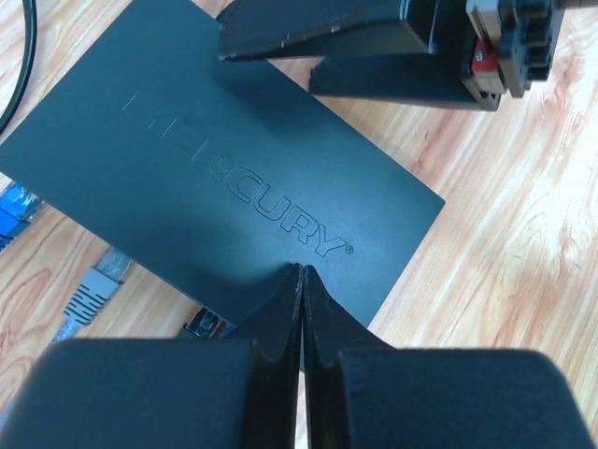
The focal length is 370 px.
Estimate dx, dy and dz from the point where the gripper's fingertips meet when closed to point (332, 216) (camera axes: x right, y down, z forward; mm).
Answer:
(13, -25, 9)

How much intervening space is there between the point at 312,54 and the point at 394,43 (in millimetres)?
30

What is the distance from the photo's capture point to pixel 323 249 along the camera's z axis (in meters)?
0.156

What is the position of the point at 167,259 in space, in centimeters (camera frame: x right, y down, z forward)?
(-5.4, 1.3, 14.3)

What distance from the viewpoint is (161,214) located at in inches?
5.63

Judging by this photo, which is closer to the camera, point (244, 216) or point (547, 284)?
point (244, 216)

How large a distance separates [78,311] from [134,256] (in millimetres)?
33

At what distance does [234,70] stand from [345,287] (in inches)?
4.05

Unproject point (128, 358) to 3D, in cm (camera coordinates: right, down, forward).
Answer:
(-1.6, 1.2, 3.2)

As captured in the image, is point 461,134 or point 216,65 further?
point 461,134

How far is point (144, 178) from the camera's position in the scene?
14.2cm

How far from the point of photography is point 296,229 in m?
0.154

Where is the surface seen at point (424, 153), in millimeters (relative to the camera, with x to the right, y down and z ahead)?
(64, -39, 196)

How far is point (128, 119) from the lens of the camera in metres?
0.142

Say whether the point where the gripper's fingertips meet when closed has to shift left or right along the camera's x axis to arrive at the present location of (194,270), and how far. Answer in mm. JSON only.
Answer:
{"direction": "left", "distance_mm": 43}

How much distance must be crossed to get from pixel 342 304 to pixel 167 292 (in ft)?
0.259

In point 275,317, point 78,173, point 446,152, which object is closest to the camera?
point 275,317

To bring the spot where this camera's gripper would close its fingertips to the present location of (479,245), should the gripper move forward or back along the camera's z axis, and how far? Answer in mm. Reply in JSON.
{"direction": "forward", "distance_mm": 51}

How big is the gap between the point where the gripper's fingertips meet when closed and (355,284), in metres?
0.025

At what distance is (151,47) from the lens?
0.477 ft

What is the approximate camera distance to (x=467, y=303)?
19.7cm

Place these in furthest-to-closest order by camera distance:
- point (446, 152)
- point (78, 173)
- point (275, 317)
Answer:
point (446, 152)
point (78, 173)
point (275, 317)

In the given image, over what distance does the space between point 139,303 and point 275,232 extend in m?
0.070

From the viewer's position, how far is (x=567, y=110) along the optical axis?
0.217m

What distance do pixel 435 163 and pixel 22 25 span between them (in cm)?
20.6

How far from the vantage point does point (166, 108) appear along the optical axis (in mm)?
145
